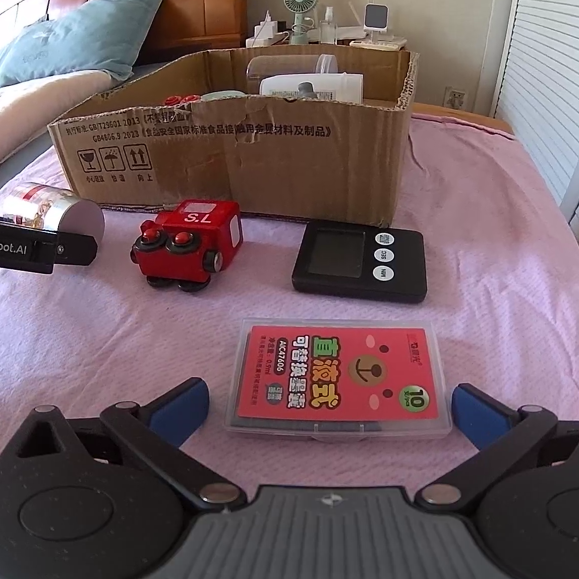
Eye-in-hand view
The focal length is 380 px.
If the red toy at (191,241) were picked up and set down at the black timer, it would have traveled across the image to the right.
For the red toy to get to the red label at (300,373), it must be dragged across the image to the right.
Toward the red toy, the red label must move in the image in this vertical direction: up.
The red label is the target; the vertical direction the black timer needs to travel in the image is down.
